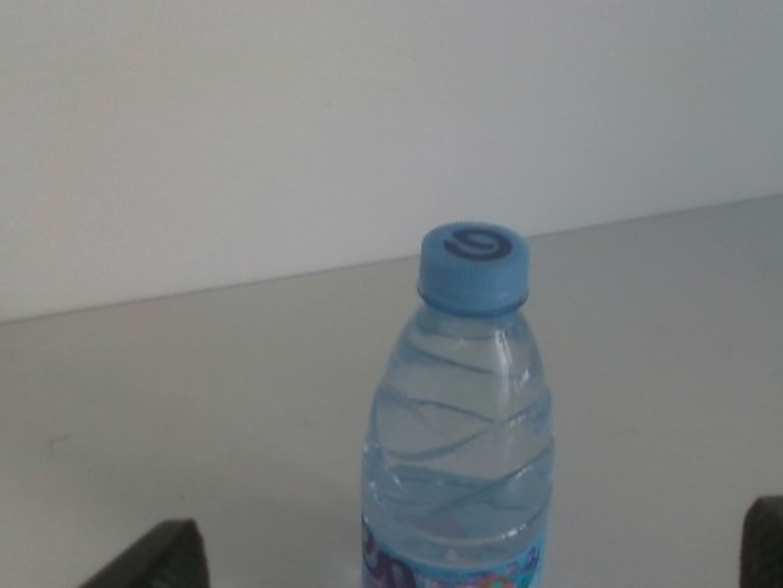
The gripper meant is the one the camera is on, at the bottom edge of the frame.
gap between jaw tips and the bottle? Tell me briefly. My estimate: 14.0 cm.
